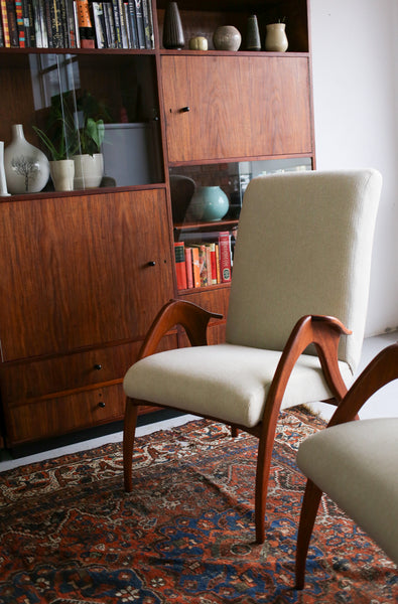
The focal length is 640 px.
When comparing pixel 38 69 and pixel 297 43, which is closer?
pixel 38 69

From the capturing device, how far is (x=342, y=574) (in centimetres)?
156

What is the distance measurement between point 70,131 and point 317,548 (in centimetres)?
170

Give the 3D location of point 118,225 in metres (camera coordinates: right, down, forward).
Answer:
(-0.31, -0.29, 2.49)

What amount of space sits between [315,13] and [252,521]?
259cm

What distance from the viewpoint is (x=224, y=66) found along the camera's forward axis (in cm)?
261

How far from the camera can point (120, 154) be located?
99.4 inches

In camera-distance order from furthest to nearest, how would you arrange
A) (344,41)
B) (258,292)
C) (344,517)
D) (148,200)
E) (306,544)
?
(344,41), (148,200), (258,292), (344,517), (306,544)

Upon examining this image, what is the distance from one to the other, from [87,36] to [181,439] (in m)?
1.55

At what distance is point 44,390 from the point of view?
2.43 m

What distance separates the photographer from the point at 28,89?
2.36m

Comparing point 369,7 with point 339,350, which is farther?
point 369,7

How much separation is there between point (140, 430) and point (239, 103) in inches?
55.1

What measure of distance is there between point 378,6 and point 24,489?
3.01 metres

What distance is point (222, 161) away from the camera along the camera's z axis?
8.74ft

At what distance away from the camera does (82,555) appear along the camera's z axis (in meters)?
1.73

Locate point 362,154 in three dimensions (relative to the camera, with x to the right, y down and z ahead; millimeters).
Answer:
(899, -813, 3545)

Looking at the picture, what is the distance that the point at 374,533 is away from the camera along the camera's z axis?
113 cm

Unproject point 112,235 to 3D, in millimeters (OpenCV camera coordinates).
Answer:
(-334, -258, 2482)

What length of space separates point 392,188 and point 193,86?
1601 mm

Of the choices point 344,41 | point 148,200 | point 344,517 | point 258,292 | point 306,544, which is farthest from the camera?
point 344,41

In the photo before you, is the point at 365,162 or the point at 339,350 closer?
the point at 339,350

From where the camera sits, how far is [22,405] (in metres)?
2.39
